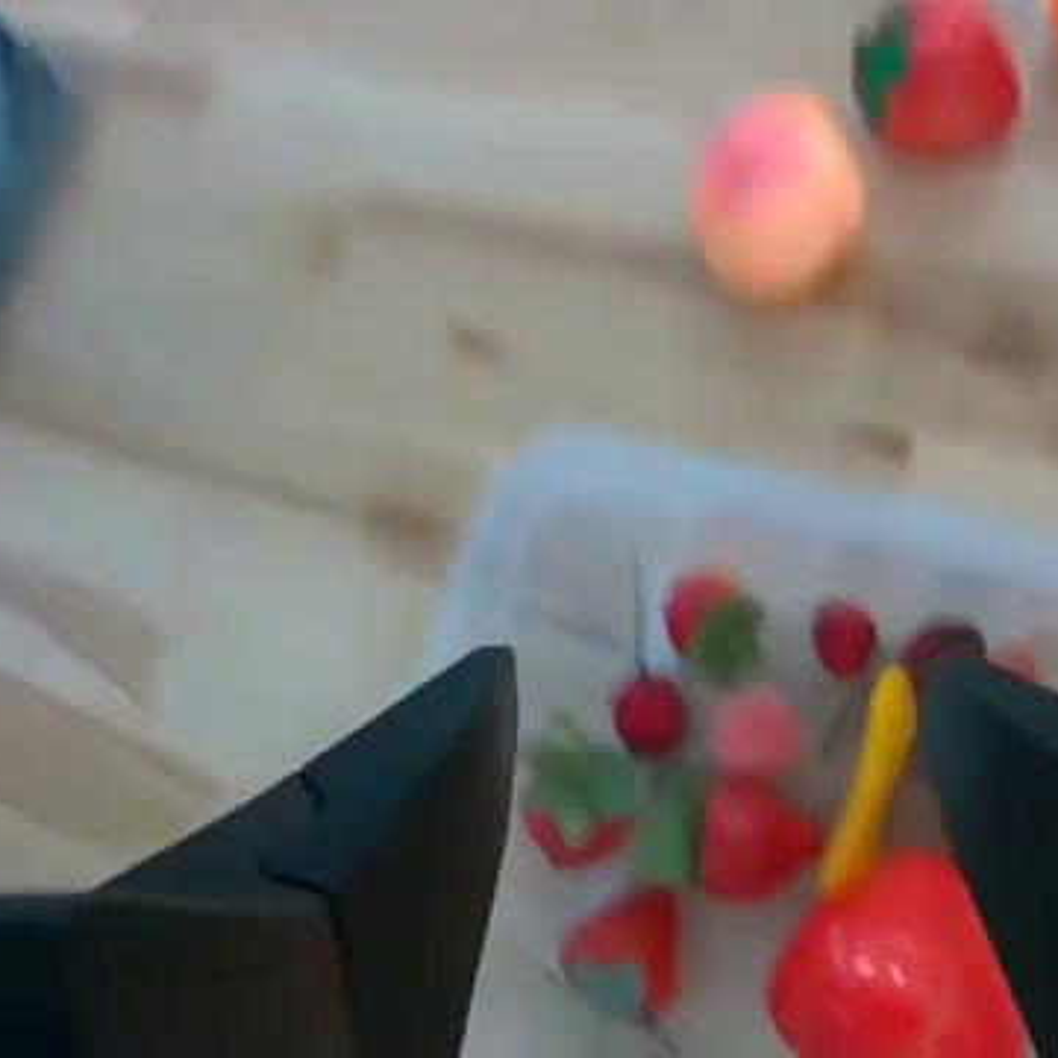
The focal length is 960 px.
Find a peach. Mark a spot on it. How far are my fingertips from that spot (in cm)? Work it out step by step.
Where the fingertips would meet: pixel (747, 690), depth ~ 10.9 cm
Peach: pixel (777, 189), depth ~ 26.7 cm
Ahead = object depth - fingertip depth = 26.7 - 10.9 = 15.8 cm
Right of the fingertips ~ 2.4 cm
Down from the fingertips ~ -11.2 cm
Total distance = sqrt(ahead**2 + right**2 + down**2) = sqrt(15.8**2 + 2.4**2 + (-11.2)**2) = 19.5 cm
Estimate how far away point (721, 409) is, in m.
0.304
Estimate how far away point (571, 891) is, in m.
0.288
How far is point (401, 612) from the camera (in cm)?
32.6
